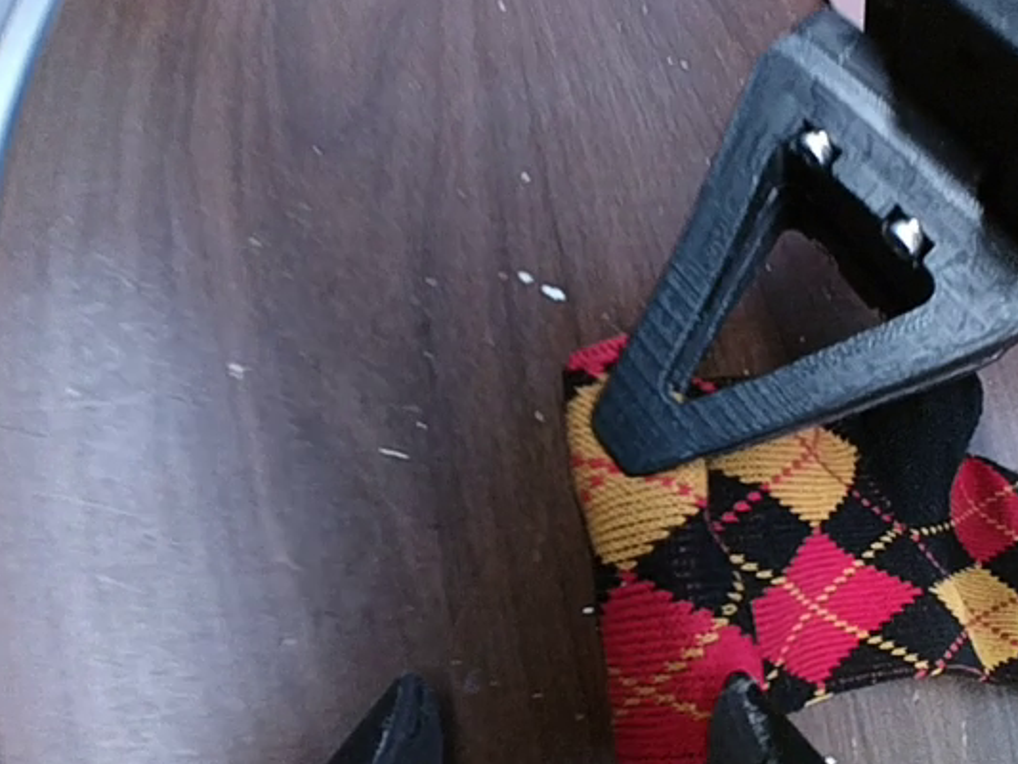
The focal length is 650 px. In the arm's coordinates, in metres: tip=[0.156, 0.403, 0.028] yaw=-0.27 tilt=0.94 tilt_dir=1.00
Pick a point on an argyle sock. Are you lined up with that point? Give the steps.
Argyle sock: at (848, 554)
Spot straight below the gripper: (536, 699)
Gap right in the image ≈ 0.073 m
Gap up in the image ≈ 0.028 m
Image right, in the arm's axes = (cos(yaw), sin(yaw)) = (cos(-0.27), sin(-0.27)) = (0.964, -0.267)
Image up, in the arm's axes = (-sin(yaw), cos(yaw)) = (0.267, 0.964)
Move = gap right × image right + gap up × image up = 0.073 × (0.964, -0.267) + 0.028 × (0.267, 0.964) = (0.078, 0.008) m
New position = tip + move = (0.156, 0.403) + (0.078, 0.008) = (0.234, 0.411) m
Distance to move = √(0.078² + 0.008²) = 0.078 m
Lined up (within 0.02 m)? 0.078 ≥ 0.02, so no
